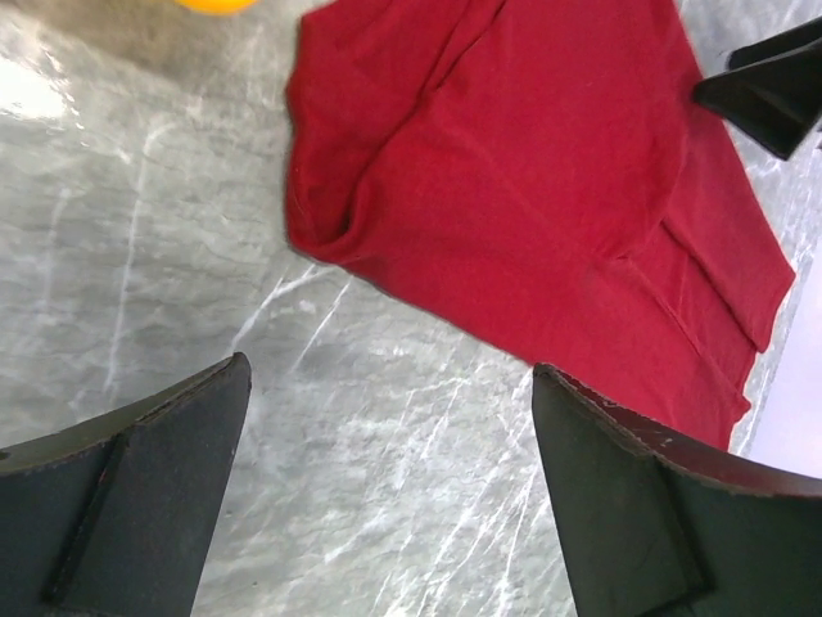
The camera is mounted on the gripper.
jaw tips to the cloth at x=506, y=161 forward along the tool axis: 5.9 in.
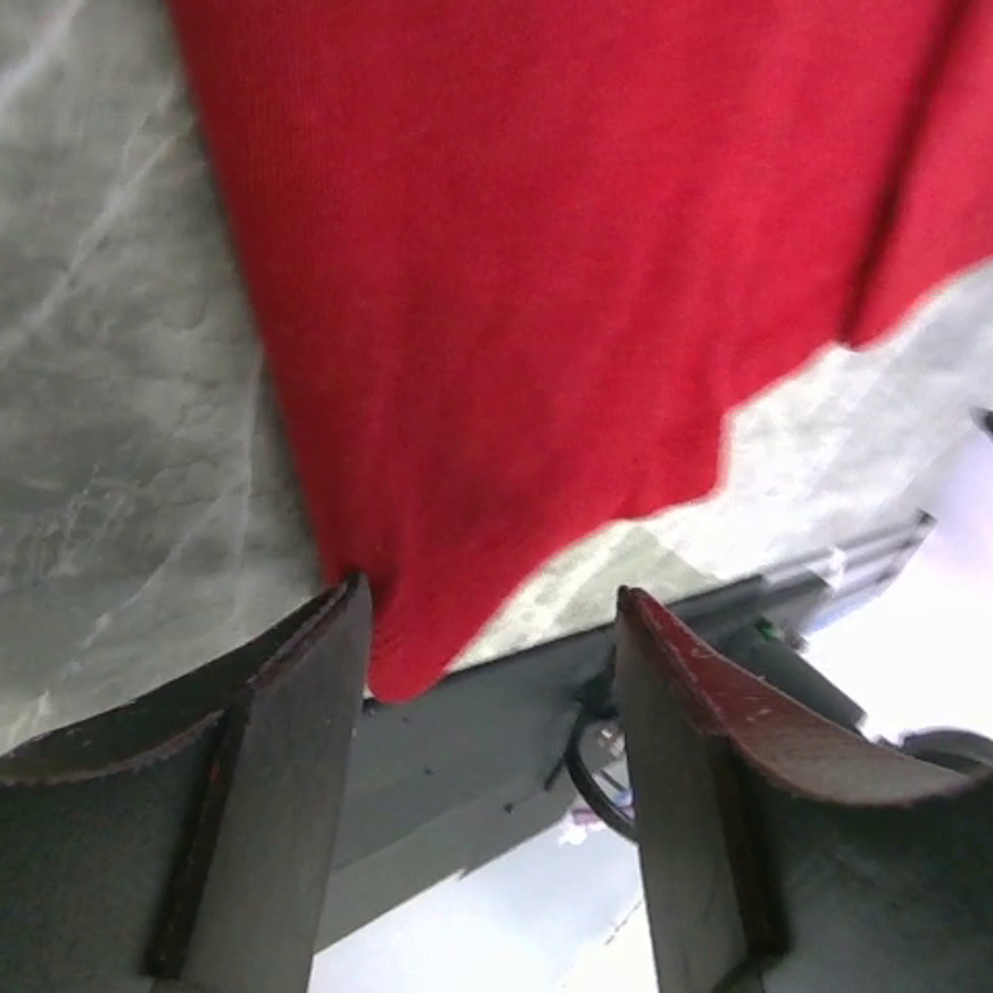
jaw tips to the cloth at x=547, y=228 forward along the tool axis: 1.5 in.
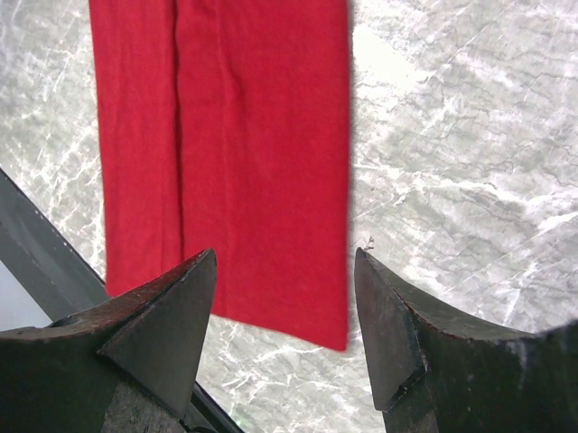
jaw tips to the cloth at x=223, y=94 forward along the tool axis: 7.3 in.
